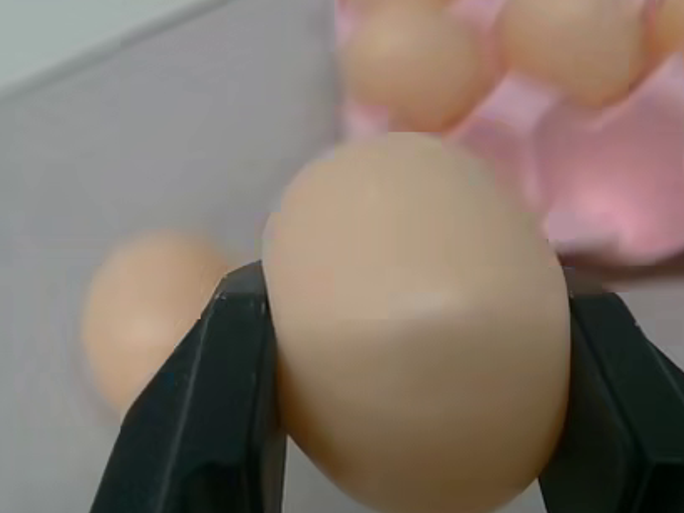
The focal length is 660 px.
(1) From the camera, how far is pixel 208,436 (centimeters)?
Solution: 6.2 centimeters
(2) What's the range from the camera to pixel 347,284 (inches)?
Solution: 2.9 inches
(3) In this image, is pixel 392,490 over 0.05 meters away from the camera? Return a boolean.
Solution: true
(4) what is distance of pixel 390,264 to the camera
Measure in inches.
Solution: 2.8 inches
